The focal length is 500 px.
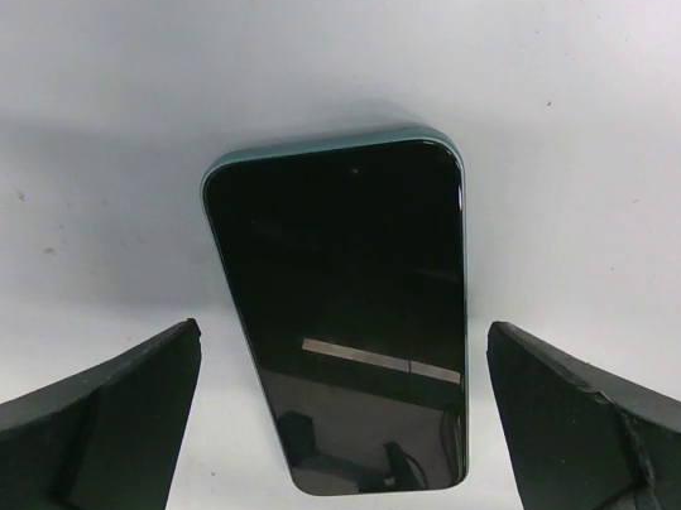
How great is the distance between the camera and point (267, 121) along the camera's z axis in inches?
5.32

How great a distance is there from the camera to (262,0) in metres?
0.122

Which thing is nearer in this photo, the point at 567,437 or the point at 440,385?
the point at 567,437

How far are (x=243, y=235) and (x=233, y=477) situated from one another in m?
0.123

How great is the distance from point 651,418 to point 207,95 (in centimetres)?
12.2

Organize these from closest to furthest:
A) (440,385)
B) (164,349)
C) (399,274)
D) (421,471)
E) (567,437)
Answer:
(567,437)
(164,349)
(399,274)
(440,385)
(421,471)

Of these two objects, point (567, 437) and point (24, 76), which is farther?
point (24, 76)

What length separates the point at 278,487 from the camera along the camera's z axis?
210 mm

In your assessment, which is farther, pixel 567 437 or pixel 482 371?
pixel 482 371

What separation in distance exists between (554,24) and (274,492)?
202 millimetres

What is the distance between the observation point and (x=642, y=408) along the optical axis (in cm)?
8.1

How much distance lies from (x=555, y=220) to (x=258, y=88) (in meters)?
0.093

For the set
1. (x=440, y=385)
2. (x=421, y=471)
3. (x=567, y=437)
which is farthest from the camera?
(x=421, y=471)

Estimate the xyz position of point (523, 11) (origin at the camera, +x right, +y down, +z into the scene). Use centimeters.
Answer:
(4.4, -5.9, 12.1)

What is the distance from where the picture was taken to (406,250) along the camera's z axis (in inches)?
5.57

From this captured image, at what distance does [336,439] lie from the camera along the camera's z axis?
0.602 ft

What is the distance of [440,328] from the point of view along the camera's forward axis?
0.155 metres

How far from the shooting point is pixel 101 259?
15.7 cm

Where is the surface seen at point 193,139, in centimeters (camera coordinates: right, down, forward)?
(-4.0, -3.2, 13.8)

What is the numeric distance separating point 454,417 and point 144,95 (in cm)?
14.4

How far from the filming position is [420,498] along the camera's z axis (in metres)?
0.212

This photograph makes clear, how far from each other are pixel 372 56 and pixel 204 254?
0.077 metres

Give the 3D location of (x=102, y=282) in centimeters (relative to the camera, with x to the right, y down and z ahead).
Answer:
(-7.8, 0.9, 16.2)
